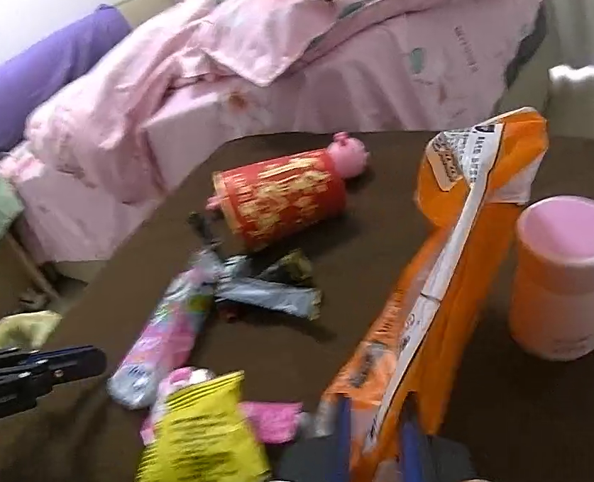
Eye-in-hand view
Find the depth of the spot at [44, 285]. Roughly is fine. 69 inches
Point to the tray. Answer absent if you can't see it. absent
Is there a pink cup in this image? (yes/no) Yes
